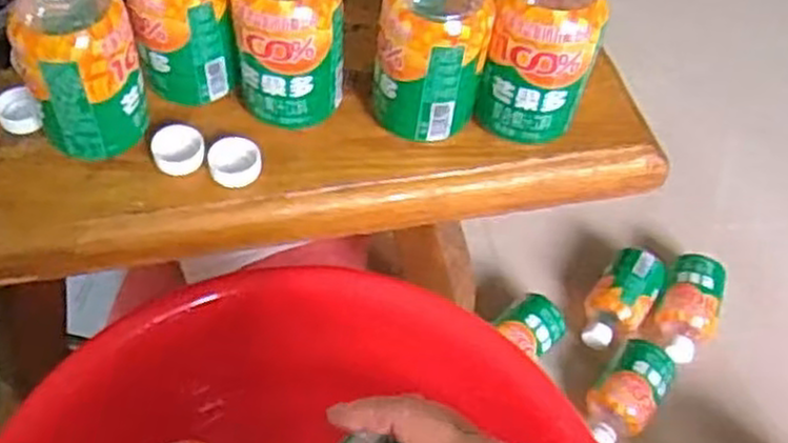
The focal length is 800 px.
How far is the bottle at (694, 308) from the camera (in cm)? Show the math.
Edges: (712, 257), (674, 362)
Real span ≈ 13.6 cm
Span in the image = √((712 - 674)² + (362 - 257)²) = 112 px
Depth = focal length · real span / span in the image = 800 · 13.6 / 112 = 97.1 cm
